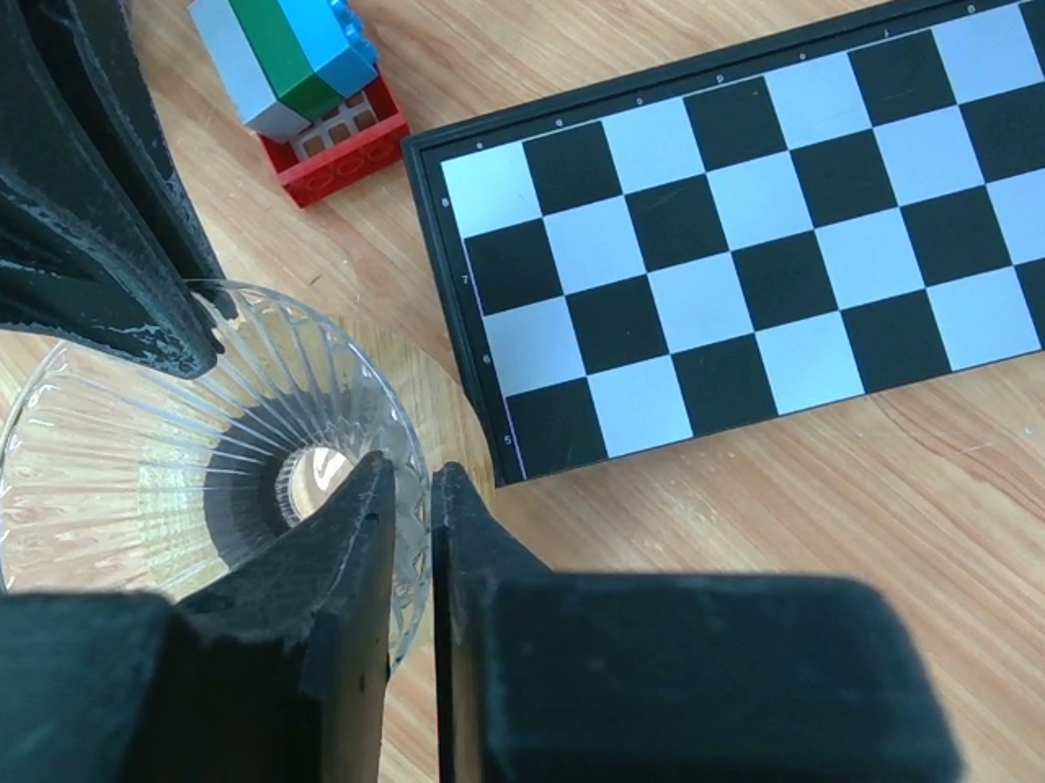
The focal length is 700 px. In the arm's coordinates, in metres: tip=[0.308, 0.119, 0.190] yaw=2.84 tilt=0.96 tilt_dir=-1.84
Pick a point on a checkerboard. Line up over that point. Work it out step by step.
Checkerboard: at (782, 227)
Where the gripper would land: (452, 459)
Error right in the picture ≈ 0.139 m
Error up in the picture ≈ 0.096 m
Picture right, in the arm's axes = (cos(yaw), sin(yaw)) = (cos(2.84), sin(2.84)) = (-0.955, 0.297)
Picture up, in the arm's axes = (-sin(yaw), cos(yaw)) = (-0.297, -0.955)
Move = error right × picture right + error up × picture up = 0.139 × (-0.955, 0.297) + 0.096 × (-0.297, -0.955) = (-0.161, -0.050) m
Target = tip + move = (0.308, 0.119) + (-0.161, -0.050) = (0.147, 0.069) m
Length of the move = √((-0.161)² + (-0.050)²) = 0.169 m
Already lined up (within 0.02 m)? 0.169 ≥ 0.02, so no
